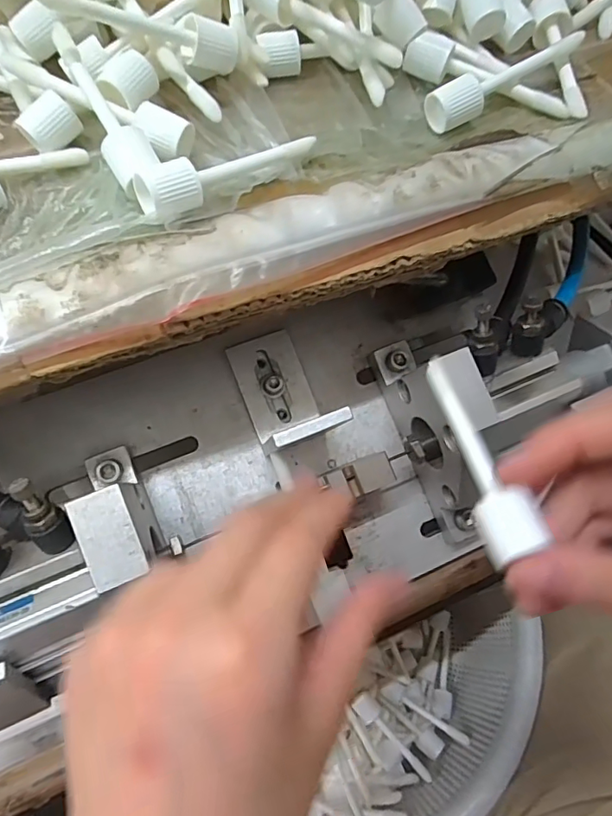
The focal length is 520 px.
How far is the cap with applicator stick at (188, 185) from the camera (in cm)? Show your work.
Edge pixels: (146, 215), (312, 137)
Actual size ≈ 7.4 cm
Size in the image = √((312 − 146)² + (215 − 137)²) = 183 px
Distance = focal length × actual size ÷ size in the image = 520 × 7.4 ÷ 183 = 21.0 cm
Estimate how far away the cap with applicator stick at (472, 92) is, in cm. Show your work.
Edge pixels: (425, 117), (584, 36)
Actual size ≈ 8.4 cm
Size in the image = √((584 − 425)² + (117 − 36)²) = 178 px
Distance = focal length × actual size ÷ size in the image = 520 × 8.4 ÷ 178 = 24.5 cm
